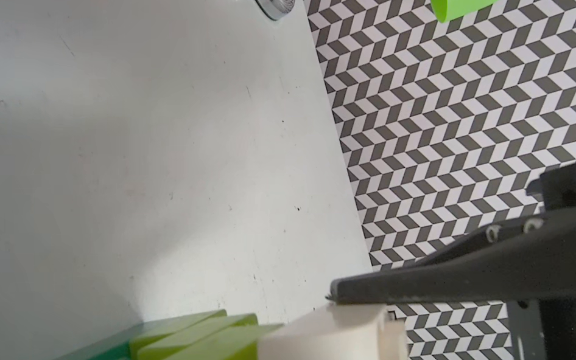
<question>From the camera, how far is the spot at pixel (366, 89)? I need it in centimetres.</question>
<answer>I'd estimate 65.9 centimetres.</answer>
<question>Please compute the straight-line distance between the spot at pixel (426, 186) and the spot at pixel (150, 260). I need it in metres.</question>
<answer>Around 0.563 metres.</answer>
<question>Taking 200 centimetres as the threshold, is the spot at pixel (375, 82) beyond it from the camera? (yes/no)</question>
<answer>No</answer>
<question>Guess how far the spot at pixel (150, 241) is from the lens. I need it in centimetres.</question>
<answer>The spot at pixel (150, 241) sits about 17.7 centimetres away.</answer>
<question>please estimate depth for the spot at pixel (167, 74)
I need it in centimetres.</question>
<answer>Around 22.1 centimetres.</answer>
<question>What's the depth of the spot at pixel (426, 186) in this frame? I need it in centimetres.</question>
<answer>It's about 66.3 centimetres away.</answer>
